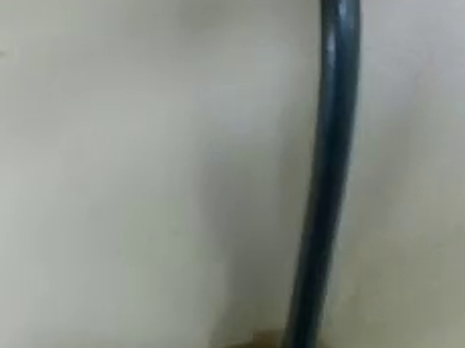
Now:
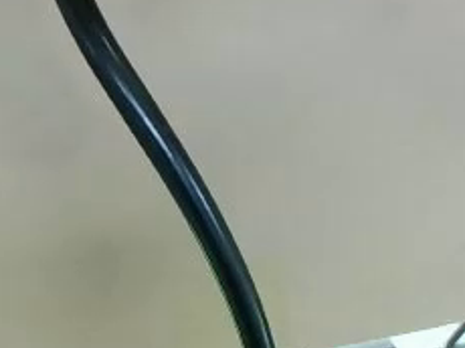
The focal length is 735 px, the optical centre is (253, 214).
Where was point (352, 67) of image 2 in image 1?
out of view
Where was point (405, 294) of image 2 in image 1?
out of view
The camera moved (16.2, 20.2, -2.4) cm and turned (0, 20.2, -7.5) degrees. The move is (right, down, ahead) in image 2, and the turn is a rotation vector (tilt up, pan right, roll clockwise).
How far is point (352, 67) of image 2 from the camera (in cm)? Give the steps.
In image 1: out of view, so can't triangulate
Estimated depth ≈ 26.3 cm
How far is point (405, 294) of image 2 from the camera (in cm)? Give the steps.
In image 1: out of view, so can't triangulate
Estimated depth ≈ 29.6 cm
